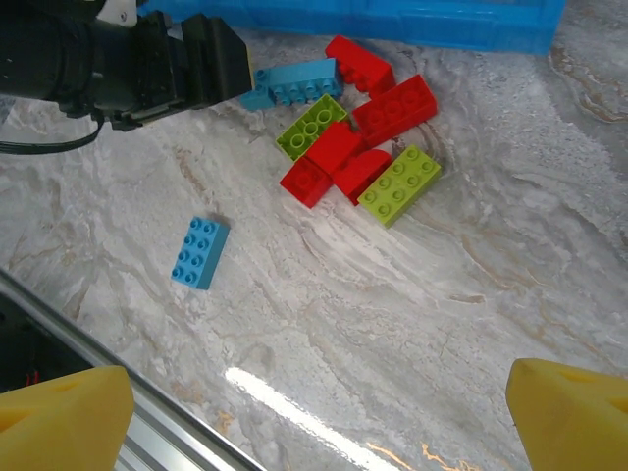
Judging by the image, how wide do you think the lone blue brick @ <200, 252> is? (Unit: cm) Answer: approx. 3.8 cm
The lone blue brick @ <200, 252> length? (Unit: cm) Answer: approx. 6.3 cm
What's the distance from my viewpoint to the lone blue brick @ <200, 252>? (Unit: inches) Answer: approx. 14.0 in
